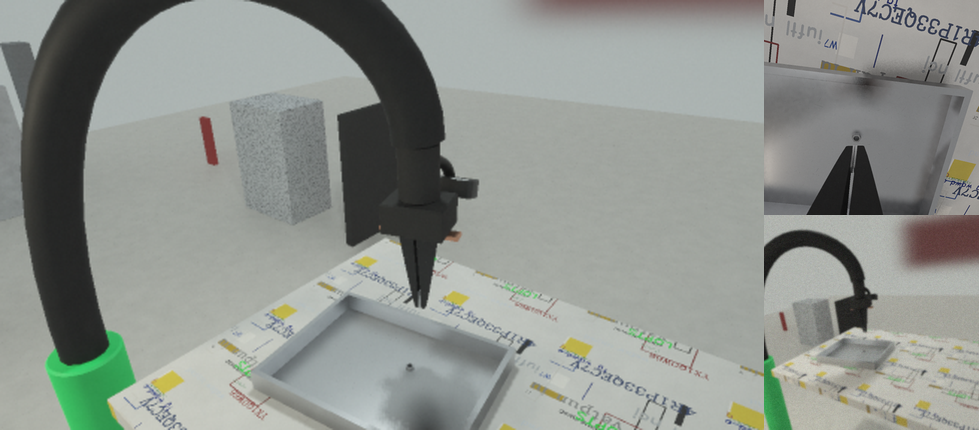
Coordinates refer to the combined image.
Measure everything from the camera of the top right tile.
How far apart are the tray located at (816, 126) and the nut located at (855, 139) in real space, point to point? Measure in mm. Around 48 mm.
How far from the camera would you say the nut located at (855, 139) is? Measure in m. Roughly 0.212 m.
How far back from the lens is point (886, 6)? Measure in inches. Looks like 6.8 in.
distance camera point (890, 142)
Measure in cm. Somewhere near 21.8 cm.
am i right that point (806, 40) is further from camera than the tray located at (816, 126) No.
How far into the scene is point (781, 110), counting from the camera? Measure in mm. The camera is 200 mm from point (781, 110).
